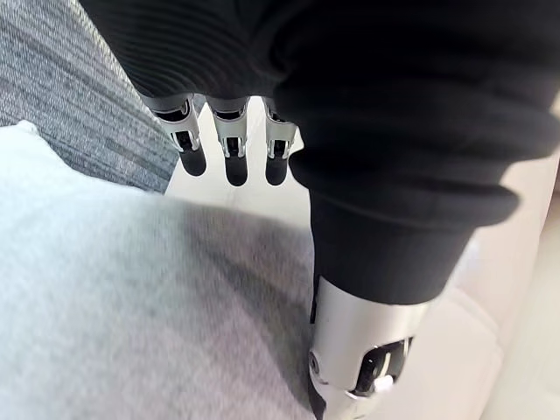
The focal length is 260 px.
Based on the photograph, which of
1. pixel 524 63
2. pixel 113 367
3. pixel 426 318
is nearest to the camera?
pixel 524 63

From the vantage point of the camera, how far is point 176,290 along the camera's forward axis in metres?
0.081

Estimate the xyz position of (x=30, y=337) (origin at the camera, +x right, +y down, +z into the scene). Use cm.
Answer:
(-6.7, 3.1, 6.8)

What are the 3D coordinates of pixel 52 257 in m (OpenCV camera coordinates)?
(-0.074, 0.012, 0.083)

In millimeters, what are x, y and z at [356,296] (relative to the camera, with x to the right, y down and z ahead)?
(18, 20, 68)

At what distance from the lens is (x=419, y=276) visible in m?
0.064

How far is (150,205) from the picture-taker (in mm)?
102

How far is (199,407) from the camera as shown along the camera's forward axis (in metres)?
0.076

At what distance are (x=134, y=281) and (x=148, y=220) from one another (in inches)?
0.96

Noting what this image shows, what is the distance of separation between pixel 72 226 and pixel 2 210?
31 millimetres

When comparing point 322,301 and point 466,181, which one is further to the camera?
point 322,301

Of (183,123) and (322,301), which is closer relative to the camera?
(322,301)

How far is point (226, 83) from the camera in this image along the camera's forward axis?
80 mm

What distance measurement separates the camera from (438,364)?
107 mm

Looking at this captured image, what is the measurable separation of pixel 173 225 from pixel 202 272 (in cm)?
2.4

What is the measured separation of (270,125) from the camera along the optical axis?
5.34 inches

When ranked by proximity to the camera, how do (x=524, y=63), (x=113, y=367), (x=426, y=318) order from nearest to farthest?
(x=524, y=63)
(x=113, y=367)
(x=426, y=318)

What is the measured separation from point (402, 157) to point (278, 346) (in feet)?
0.201

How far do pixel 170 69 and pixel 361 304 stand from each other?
87 mm

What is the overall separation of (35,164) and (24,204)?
0.035 metres

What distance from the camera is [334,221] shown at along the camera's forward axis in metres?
0.064

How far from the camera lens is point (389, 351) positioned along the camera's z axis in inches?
2.87

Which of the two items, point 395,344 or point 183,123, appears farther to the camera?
point 183,123
